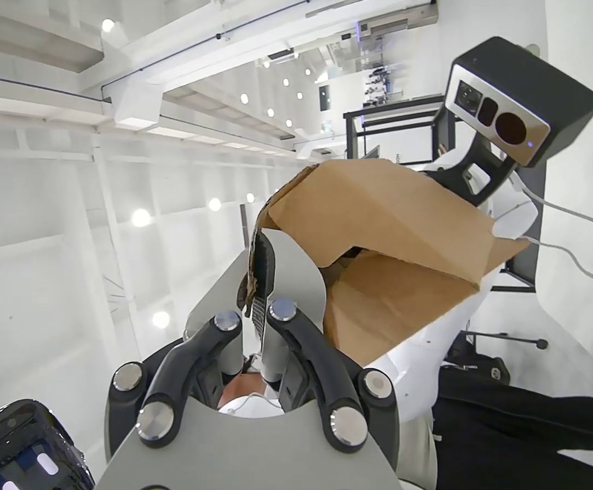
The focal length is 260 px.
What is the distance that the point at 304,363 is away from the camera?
0.079m

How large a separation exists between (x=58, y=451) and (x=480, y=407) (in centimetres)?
101.6

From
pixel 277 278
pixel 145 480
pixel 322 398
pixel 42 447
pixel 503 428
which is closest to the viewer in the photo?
pixel 145 480

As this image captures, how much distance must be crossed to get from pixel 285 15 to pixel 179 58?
4.837 feet

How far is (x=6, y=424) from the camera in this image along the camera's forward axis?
11.95 inches

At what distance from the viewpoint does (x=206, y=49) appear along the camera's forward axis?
3.192 m

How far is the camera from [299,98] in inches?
241.15

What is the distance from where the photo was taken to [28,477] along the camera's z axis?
287mm

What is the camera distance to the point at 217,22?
3071 mm

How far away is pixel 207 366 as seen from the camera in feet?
0.257

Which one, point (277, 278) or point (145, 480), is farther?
point (277, 278)

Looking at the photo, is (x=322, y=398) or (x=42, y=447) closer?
(x=322, y=398)

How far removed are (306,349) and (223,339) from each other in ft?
0.086

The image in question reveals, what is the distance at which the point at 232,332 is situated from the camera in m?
0.083

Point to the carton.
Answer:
(389, 209)

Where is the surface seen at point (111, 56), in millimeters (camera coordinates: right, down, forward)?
(-2406, -2463, 2984)

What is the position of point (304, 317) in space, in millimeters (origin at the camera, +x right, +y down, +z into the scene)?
(1, 24, 89)

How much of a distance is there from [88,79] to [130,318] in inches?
140.33
